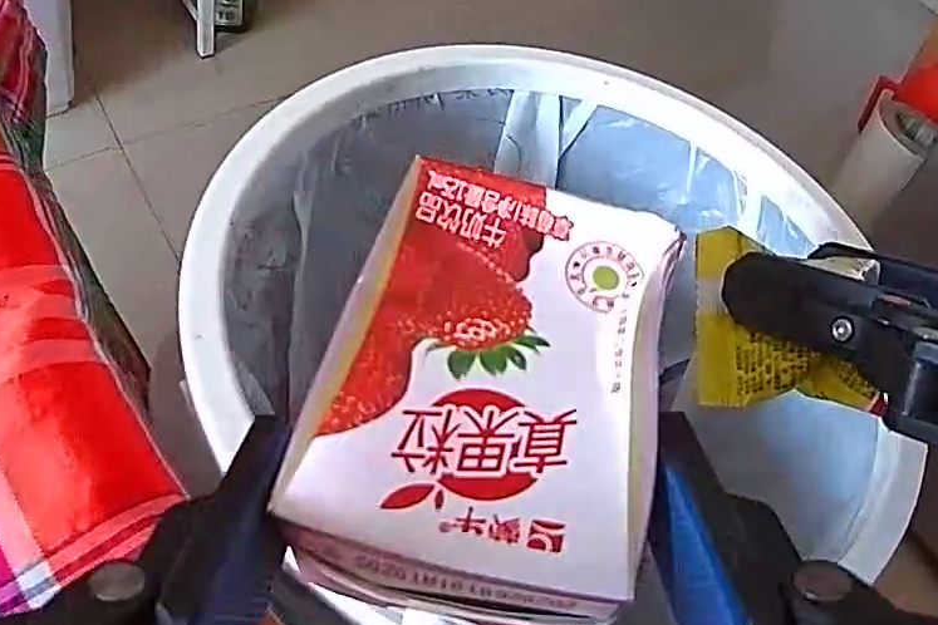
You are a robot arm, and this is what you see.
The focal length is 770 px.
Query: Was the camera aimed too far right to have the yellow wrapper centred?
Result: no
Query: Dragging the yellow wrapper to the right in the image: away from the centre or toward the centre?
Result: away from the centre
